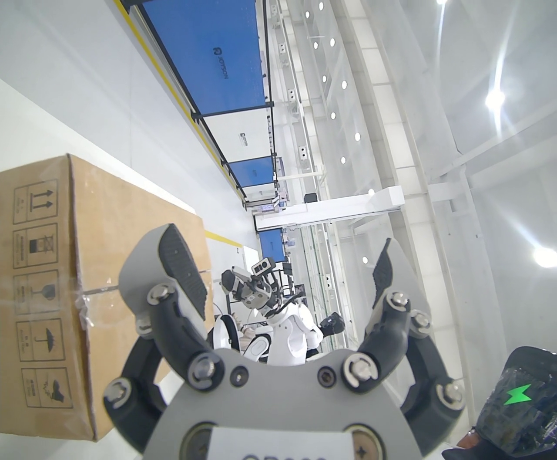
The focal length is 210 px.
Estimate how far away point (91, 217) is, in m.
0.170
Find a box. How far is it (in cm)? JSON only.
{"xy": [72, 221], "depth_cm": 16.4}
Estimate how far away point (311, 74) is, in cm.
663.8
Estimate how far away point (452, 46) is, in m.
3.157
